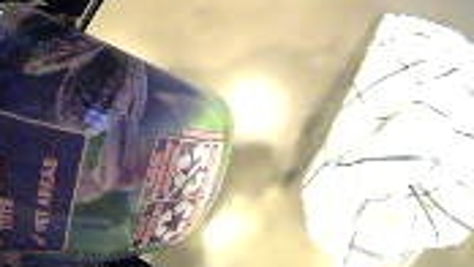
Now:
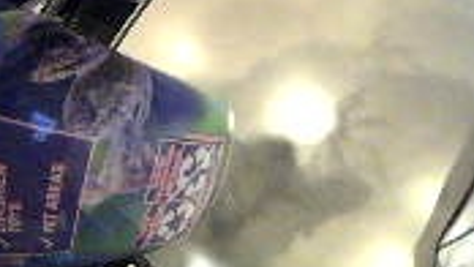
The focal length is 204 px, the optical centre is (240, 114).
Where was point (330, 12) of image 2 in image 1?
[207, 34]
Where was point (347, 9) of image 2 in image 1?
[219, 30]
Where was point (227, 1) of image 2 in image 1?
[137, 34]
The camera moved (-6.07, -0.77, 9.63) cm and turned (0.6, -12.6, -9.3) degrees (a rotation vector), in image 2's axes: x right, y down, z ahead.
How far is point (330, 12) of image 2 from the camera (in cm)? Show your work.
In image 1: (207, 34)
Lens distortion: too large to triangulate
Depth by eye ≈ 18.8 cm
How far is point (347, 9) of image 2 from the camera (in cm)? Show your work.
In image 1: (219, 30)
Lens distortion: too large to triangulate
Depth by eye ≈ 18.3 cm
